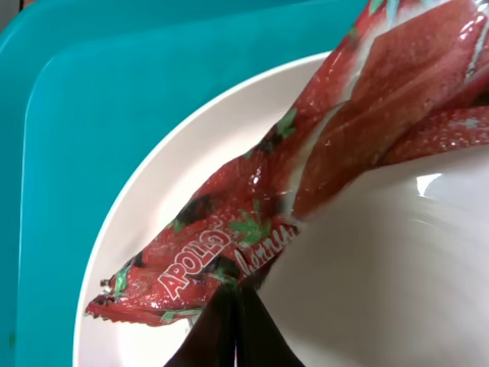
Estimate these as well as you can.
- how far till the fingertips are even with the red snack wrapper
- 0.4in
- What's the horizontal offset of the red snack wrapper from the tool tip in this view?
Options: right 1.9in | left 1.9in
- right 1.9in
